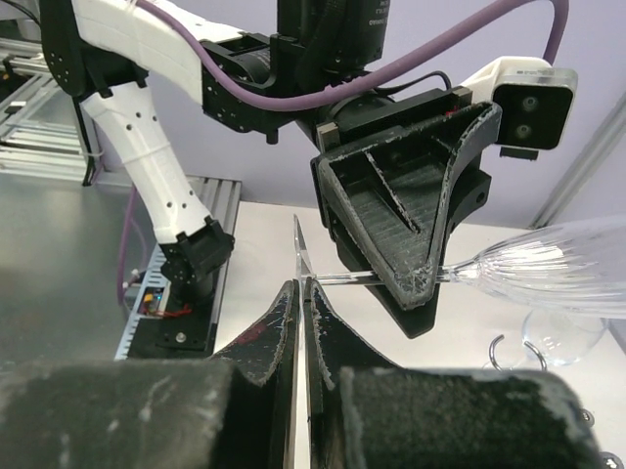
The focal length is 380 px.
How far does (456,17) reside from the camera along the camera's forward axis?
0.625 meters

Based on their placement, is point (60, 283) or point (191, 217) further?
point (60, 283)

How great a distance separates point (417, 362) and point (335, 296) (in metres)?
0.167

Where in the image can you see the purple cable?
[284, 101]

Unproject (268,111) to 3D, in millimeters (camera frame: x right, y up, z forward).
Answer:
(-32, 91, 276)

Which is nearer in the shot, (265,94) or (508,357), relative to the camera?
(265,94)

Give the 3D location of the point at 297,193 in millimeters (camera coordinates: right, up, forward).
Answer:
(-34, 99, 872)

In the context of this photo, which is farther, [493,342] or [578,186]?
[578,186]

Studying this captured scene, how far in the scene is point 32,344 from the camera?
1.694ft

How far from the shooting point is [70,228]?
2.214ft

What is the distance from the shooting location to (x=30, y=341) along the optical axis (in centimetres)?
51.8

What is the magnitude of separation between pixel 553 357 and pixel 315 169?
50.7 cm

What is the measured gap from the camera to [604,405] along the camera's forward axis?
0.588m

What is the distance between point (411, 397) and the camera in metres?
0.032

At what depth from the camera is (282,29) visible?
0.255m

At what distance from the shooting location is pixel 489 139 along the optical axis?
0.674ft

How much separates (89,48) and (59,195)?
0.444 metres

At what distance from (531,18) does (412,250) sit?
0.675 meters
